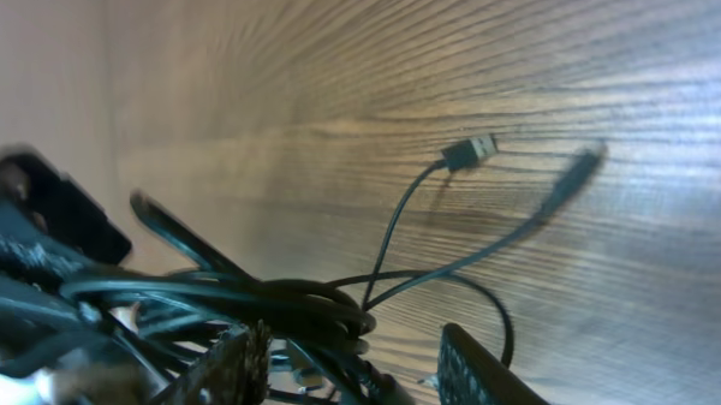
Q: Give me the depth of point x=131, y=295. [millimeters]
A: 118
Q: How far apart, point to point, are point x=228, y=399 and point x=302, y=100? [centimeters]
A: 32.8
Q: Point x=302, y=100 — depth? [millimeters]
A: 365
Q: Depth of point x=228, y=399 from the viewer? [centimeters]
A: 6.6
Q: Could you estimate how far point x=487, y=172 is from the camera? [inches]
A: 9.5
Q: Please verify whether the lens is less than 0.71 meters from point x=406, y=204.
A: Yep
